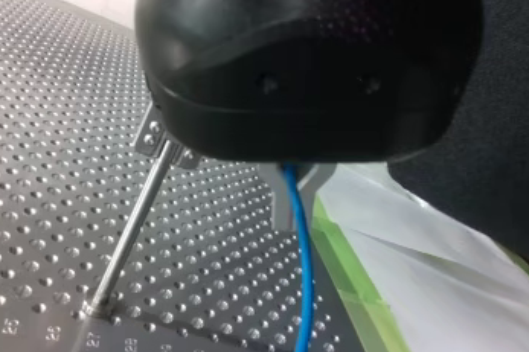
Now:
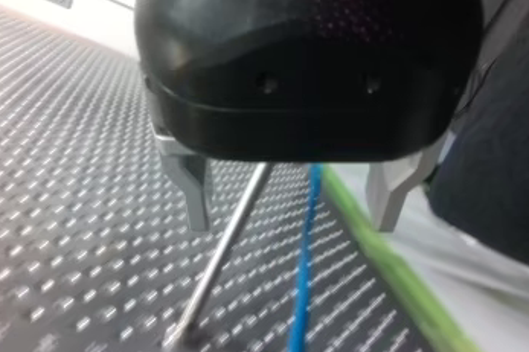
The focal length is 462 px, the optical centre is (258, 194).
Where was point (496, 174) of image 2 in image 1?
[451, 141]
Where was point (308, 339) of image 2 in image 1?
[222, 308]
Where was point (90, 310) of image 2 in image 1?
[14, 284]
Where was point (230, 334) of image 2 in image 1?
[146, 305]
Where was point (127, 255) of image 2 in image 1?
[56, 231]
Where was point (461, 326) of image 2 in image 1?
[378, 292]
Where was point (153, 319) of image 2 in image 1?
[73, 292]
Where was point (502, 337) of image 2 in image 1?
[418, 301]
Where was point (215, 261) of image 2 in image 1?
[124, 246]
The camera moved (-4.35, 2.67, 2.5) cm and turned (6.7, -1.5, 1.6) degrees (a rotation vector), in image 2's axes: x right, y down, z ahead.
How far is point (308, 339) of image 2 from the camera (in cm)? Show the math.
Match in image 1: (222, 308)
Lens distortion: small
Corrected for the turn = (222, 308) rotated by (-6.7, 1.5, -1.6) degrees = (237, 368)
Disparity in x = 237 − 308 = -71 px
Pixels from centre = 237 − 258 = -21 px
Depth = (focal length × move right − pixels from centre × move ahead) / disparity = (462 × (-4.35) − (-21) × 2.5) / (-71) = (-2009.7 − (-52.5)) / (-71) = -1957.2 / (-71) = 27.6 cm
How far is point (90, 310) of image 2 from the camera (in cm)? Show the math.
Match in image 1: (14, 284)
Lens distortion: small
Corrected for the turn = (14, 284) rotated by (-6.7, 1.5, -1.6) degrees = (25, 347)
Disparity in x = 25 − 90 = -65 px
Pixels from centre = 25 − 258 = -233 px
Depth = (focal length × move right − pixels from centre × move ahead) / disparity = (462 × (-4.35) − (-233) × 2.5) / (-65) = (-2009.7 − (-582.5)) / (-65) = -1427.2 / (-65) = 22.0 cm
